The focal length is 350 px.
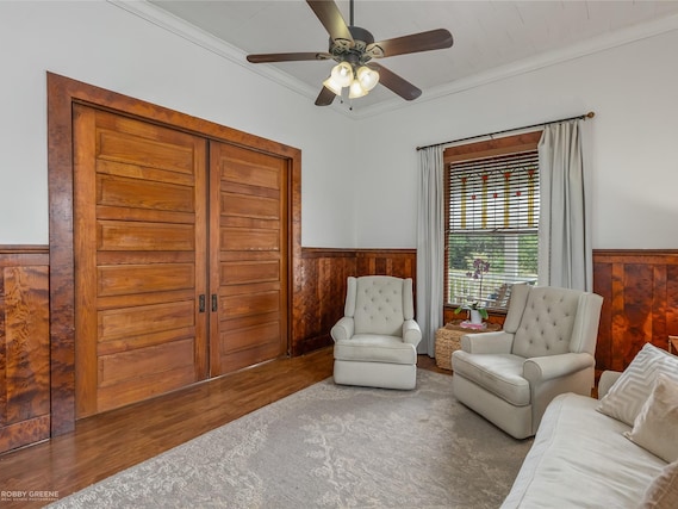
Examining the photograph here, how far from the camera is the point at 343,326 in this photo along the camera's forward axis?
346 centimetres

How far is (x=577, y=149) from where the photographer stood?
3252mm

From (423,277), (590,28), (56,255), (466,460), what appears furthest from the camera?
(423,277)

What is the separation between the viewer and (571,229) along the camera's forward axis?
328cm

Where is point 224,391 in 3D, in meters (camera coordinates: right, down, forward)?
(-1.02, 1.23, 3.23)

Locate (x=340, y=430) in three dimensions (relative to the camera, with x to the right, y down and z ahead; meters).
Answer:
(0.01, 1.24, 2.49)

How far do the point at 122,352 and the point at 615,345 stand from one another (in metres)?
4.31

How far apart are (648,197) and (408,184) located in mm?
2437

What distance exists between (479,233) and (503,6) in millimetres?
2173

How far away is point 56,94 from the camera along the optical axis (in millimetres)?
2480

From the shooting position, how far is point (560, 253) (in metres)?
3.31

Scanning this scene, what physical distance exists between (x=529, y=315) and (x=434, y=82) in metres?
2.81

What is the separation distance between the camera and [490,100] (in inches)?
152

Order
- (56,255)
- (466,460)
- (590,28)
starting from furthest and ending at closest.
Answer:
(590,28), (56,255), (466,460)

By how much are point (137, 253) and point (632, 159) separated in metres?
4.35

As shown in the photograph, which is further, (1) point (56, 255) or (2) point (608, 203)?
(2) point (608, 203)

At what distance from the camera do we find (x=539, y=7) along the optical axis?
9.16ft

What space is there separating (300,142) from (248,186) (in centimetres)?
93

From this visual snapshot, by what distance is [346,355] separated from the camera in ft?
10.6

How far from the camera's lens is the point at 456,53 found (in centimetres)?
346

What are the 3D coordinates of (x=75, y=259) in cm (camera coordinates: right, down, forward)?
(-188, 3, 263)

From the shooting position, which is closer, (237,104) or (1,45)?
(1,45)

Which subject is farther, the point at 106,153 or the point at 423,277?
the point at 423,277
